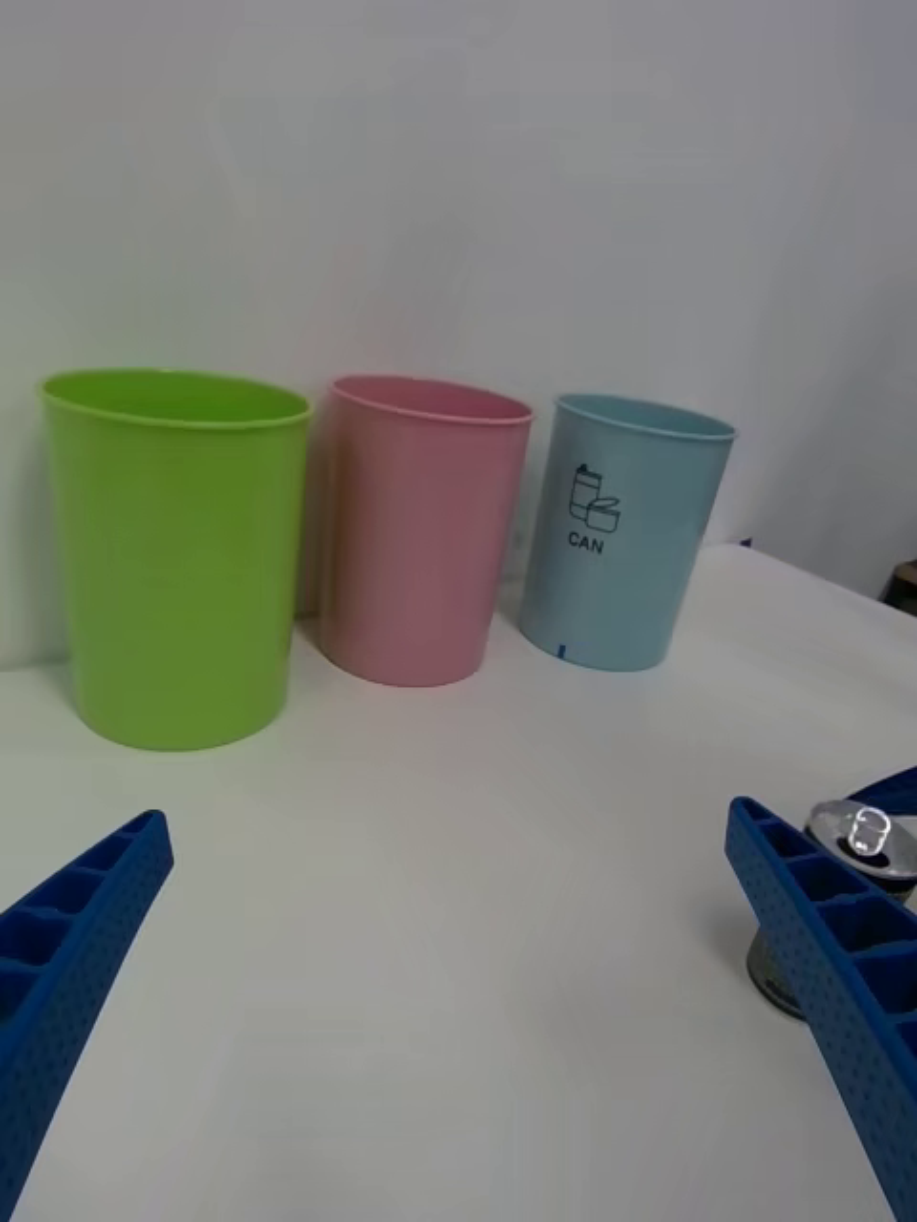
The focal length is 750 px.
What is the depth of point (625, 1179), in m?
0.29
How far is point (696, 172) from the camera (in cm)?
70.8
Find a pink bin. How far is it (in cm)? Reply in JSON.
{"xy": [419, 510], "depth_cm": 52.0}
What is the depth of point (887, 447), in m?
1.19
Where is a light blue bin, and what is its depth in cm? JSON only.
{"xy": [621, 516], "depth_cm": 59.7}
